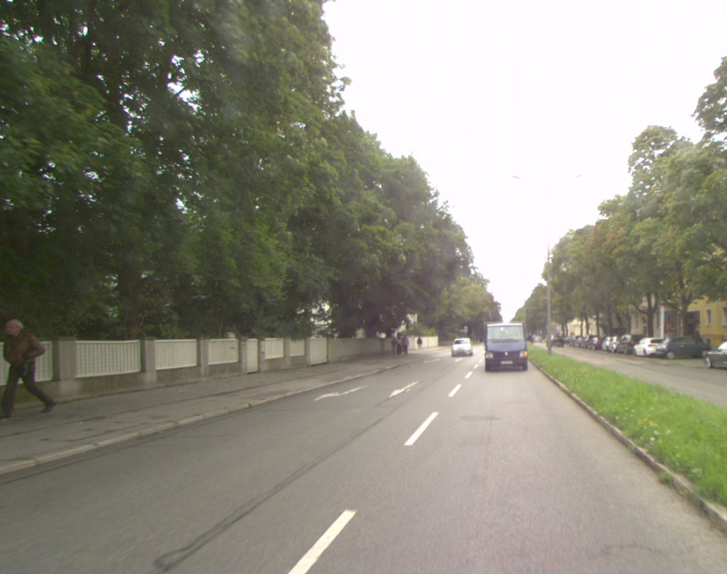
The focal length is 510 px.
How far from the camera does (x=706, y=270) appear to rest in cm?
2120

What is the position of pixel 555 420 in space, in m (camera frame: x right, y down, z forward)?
(3.65, 2.52, 9.06)

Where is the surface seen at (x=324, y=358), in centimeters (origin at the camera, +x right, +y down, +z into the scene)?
(-191, 420, 3104)

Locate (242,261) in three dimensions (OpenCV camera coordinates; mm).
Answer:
(-3954, -838, 20287)

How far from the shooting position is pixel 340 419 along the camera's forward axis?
36.9ft

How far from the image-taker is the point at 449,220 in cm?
3708

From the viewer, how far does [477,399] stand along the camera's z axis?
12722 mm

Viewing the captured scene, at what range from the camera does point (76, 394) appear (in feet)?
47.3

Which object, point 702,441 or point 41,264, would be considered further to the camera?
point 41,264

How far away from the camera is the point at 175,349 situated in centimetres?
1833

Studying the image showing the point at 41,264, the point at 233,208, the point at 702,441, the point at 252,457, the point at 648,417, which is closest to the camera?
the point at 702,441

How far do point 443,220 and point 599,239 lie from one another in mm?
12439

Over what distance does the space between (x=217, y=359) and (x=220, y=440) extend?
10944 millimetres

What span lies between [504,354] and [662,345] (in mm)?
14552

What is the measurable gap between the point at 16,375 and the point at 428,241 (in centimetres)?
2655

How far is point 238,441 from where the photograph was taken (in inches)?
377

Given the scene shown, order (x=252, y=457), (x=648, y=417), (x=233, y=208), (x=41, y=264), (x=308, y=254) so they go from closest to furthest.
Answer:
(x=648, y=417) < (x=252, y=457) < (x=233, y=208) < (x=41, y=264) < (x=308, y=254)

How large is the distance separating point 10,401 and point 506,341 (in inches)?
654

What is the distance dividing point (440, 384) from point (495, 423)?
27.1ft

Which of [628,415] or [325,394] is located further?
[325,394]

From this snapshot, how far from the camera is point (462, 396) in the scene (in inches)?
545

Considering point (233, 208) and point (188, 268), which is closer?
point (233, 208)

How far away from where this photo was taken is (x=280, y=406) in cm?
1417
